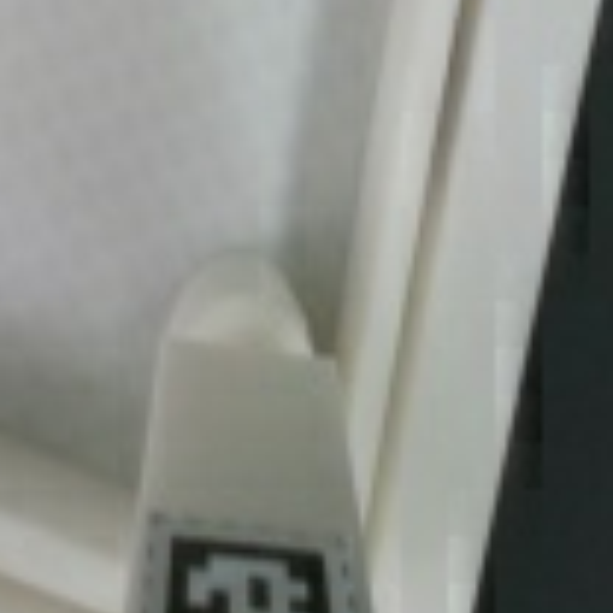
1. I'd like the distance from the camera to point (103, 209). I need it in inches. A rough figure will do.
approximately 8 in
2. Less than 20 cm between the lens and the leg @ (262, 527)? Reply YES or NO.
YES
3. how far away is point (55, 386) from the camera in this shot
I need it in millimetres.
approximately 196 mm
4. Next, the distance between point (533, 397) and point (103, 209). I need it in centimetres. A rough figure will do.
approximately 10 cm
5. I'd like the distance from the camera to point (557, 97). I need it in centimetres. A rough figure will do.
approximately 17 cm
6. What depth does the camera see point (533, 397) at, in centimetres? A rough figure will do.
approximately 21 cm
